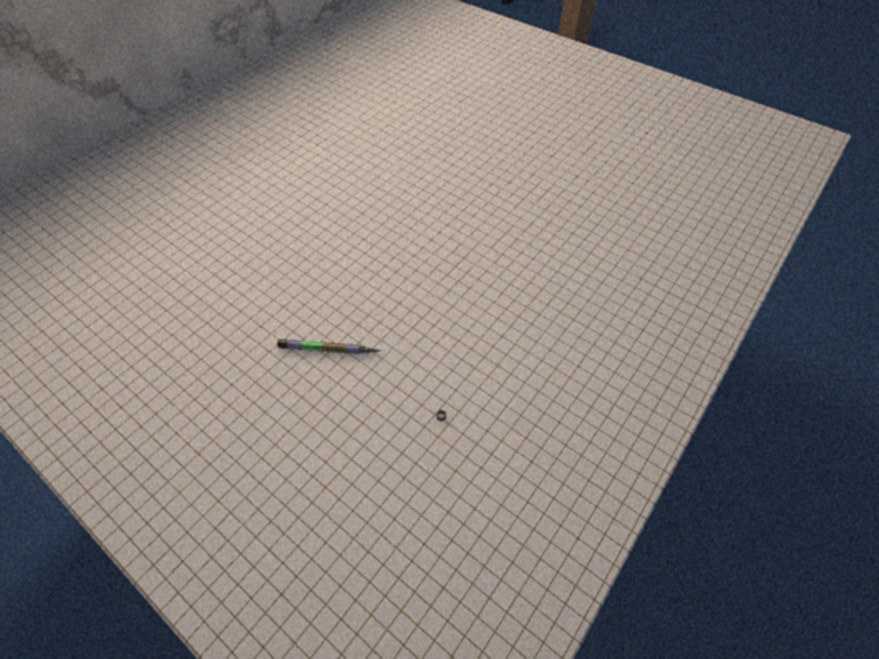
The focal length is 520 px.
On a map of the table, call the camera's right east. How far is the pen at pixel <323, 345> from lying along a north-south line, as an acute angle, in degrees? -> 85 degrees.
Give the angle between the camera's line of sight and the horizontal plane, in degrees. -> 55 degrees.
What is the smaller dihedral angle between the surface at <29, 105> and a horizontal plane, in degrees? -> 90 degrees.
